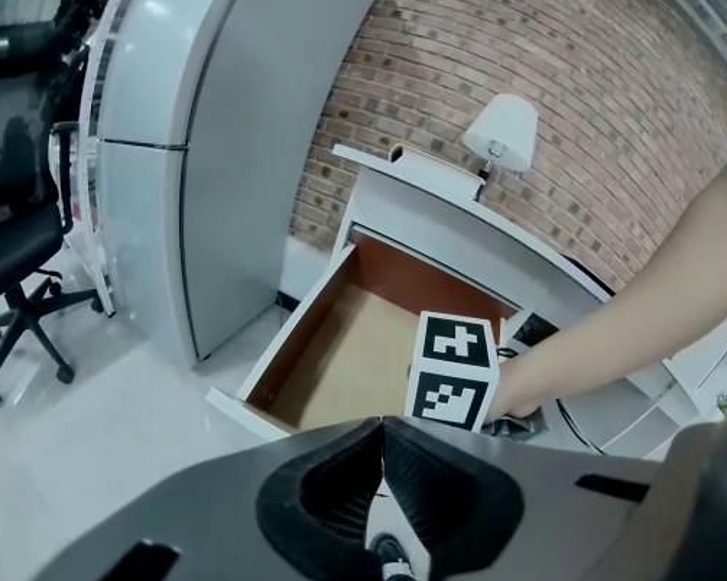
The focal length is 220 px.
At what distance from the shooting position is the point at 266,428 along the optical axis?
14.3 centimetres

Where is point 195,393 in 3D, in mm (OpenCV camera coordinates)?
(-574, 333, 588)

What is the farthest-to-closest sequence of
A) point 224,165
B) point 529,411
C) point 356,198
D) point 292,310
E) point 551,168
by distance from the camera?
1. point 292,310
2. point 551,168
3. point 224,165
4. point 356,198
5. point 529,411

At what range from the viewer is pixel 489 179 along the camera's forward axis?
681 millimetres

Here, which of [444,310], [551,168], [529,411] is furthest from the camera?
[551,168]

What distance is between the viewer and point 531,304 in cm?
28.4

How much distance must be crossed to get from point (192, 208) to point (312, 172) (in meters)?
0.540

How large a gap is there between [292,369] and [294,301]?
79.2 cm

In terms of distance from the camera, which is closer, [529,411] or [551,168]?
[529,411]

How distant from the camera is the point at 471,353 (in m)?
0.141

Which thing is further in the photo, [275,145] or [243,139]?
[275,145]

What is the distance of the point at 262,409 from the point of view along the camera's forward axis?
25.3cm

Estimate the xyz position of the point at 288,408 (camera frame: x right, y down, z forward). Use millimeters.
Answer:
(-112, 170, 282)

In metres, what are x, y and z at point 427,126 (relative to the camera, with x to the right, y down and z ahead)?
(0.217, -0.592, 0.674)

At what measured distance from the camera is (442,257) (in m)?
0.309

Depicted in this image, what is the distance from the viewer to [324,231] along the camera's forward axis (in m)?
0.944

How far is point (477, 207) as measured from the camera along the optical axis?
0.223 m

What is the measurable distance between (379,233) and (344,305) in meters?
0.148

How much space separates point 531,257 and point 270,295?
102.5 cm

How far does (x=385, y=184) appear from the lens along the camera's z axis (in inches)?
11.37

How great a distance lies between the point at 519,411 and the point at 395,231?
10.72 inches

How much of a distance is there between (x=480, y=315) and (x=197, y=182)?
0.661 m

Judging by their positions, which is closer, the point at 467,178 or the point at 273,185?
the point at 467,178
